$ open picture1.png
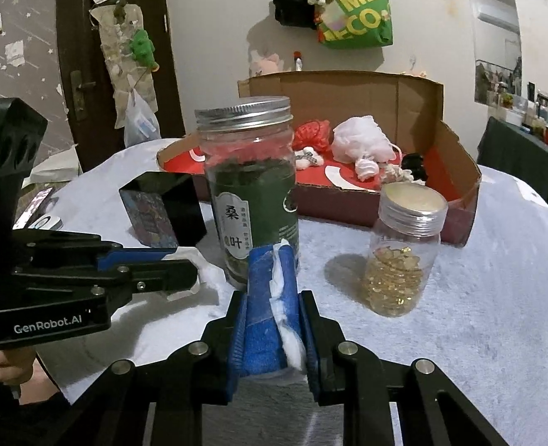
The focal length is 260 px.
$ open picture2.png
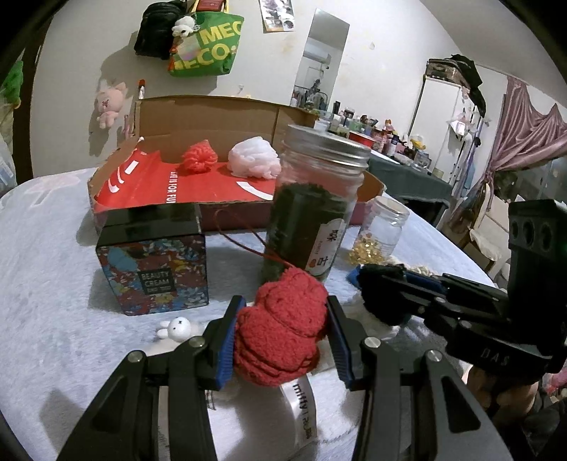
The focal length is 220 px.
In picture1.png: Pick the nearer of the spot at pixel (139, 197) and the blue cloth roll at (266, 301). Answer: the blue cloth roll at (266, 301)
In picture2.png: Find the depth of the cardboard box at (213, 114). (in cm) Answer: about 35.0 cm
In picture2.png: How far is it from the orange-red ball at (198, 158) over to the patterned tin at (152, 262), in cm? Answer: about 27.1 cm
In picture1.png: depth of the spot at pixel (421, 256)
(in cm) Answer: about 12.5 cm
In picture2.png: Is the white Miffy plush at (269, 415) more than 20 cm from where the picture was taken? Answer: no
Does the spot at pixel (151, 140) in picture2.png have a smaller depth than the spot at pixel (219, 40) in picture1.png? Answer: yes
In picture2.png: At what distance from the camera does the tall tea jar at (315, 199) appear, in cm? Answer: about 12.4 cm
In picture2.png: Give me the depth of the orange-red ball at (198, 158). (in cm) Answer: about 32.3 cm
